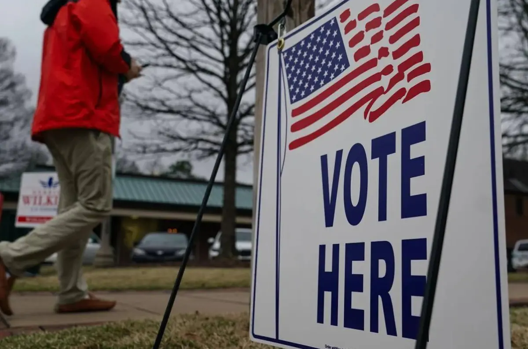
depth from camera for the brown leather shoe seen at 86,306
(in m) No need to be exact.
about 3.85 m
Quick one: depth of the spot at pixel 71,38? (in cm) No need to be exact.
about 368 cm
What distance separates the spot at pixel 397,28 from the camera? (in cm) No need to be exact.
about 247 cm
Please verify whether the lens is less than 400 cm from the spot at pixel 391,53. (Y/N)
Y
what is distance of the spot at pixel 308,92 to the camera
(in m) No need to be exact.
about 2.66 m
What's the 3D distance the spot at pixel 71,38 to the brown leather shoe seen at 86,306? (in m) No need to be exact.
about 1.28 m
